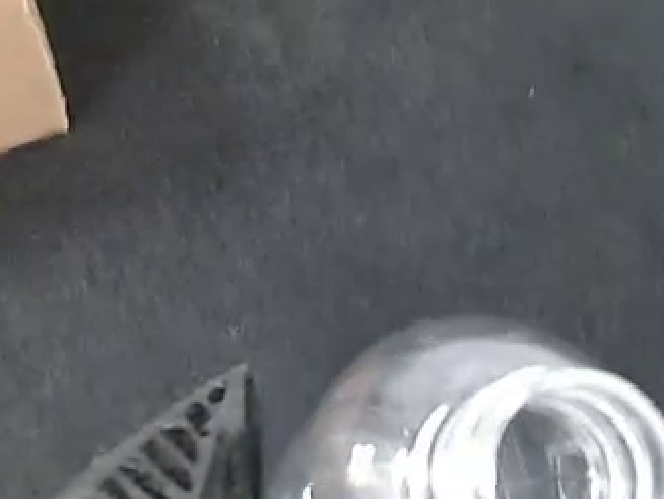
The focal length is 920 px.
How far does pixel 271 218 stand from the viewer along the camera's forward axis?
0.633ft

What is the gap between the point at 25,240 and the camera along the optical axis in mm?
187

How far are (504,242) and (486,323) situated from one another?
19mm

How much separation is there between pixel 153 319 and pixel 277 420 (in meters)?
0.032

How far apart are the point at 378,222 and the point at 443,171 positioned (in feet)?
0.061

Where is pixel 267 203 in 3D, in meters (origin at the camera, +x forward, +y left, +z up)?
(0.194, 0.014, 0.010)

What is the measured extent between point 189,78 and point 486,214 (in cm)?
7.0

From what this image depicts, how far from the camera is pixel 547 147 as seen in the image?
20.3 centimetres

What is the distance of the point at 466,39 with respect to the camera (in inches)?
8.24

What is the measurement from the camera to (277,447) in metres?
0.179

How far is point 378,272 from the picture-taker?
0.191 metres

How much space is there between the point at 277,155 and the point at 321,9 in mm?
37

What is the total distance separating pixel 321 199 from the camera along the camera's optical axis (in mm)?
195

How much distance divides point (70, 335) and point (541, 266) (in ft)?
0.320

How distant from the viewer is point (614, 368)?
0.620 feet

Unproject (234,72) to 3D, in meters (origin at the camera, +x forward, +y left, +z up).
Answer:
(0.202, 0.021, 0.039)

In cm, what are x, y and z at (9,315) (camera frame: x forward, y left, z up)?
(18.3, 6.3, -1.3)

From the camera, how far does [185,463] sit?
0.369ft
